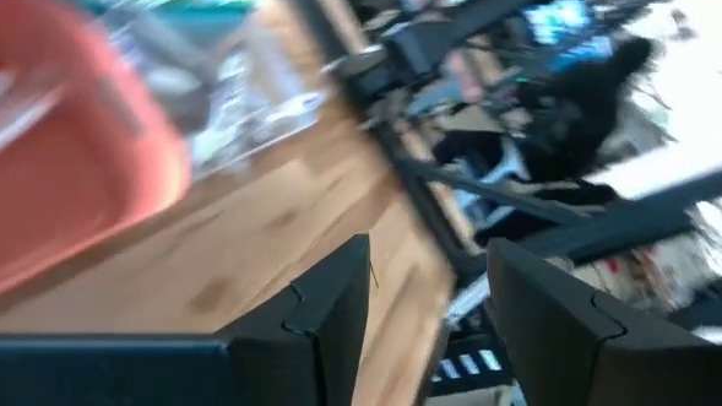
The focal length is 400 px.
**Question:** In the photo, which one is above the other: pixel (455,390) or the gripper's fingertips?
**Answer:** the gripper's fingertips

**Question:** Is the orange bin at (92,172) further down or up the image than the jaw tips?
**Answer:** up

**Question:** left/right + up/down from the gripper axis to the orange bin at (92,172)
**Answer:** left by 21.4 centimetres / down by 2.5 centimetres

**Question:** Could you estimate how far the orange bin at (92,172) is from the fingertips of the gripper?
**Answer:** 26.7 centimetres

